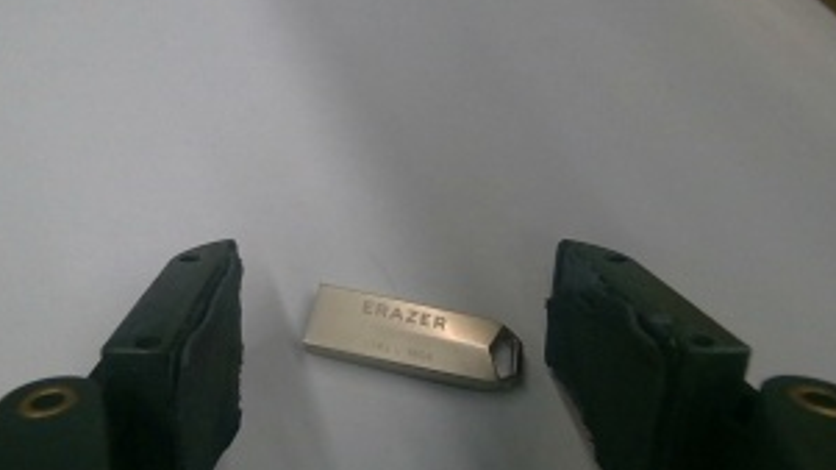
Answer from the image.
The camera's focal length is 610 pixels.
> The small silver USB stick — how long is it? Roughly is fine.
4 cm
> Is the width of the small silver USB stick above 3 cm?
no
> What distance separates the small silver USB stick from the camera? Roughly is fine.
11 cm
